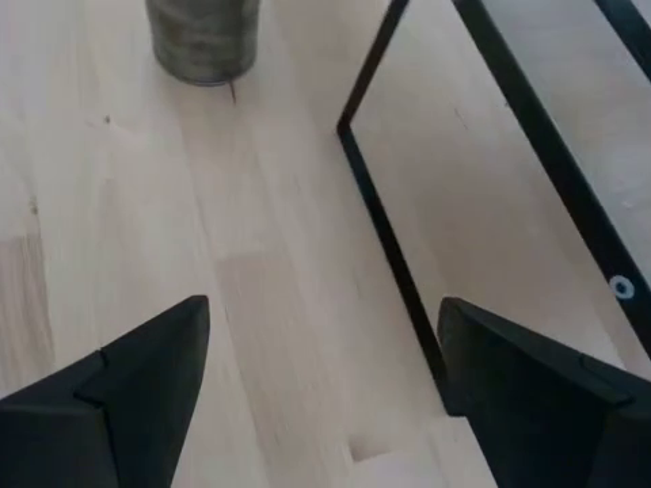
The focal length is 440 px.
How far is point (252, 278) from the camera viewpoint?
26.3 cm

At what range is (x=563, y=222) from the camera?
1.071 ft

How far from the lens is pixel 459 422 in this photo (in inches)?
10.17

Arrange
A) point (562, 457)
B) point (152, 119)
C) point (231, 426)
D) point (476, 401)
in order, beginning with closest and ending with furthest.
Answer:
point (562, 457) < point (476, 401) < point (231, 426) < point (152, 119)

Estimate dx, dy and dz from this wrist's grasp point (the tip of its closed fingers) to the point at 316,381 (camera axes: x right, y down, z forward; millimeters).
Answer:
(-7, 60, 140)

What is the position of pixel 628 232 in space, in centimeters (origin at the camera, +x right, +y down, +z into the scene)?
(9.3, -0.4, 14.4)

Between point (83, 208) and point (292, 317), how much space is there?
144 millimetres

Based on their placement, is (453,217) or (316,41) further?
(316,41)

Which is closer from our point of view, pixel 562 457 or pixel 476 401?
pixel 562 457

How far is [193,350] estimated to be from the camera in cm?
9.0

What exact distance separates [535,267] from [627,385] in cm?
25.7

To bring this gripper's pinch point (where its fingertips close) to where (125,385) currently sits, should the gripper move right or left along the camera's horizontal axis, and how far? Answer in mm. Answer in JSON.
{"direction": "left", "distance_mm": 30}

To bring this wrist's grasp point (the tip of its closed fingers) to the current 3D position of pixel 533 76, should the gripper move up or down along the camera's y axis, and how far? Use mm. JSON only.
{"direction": "up", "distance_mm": 77}

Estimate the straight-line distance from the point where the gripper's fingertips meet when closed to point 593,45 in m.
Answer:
0.151

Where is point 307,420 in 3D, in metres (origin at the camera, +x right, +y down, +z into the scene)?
(-0.010, 0.097, 0.241)

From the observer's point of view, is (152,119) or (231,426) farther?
(152,119)

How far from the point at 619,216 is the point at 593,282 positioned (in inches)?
7.60

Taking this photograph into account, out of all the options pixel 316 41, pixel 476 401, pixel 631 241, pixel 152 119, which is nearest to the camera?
pixel 476 401

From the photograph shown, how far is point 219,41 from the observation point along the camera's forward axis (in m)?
0.274

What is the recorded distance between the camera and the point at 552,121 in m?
0.155

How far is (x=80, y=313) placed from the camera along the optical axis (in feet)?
0.770

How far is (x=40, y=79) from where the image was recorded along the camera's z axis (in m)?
0.282

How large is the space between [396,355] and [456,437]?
0.054 meters

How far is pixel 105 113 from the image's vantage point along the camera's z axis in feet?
0.926

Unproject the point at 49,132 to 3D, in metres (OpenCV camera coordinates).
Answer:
(-0.179, -0.073, 0.269)

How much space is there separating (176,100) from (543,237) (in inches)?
10.70

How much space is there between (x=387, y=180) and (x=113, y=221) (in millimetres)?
181
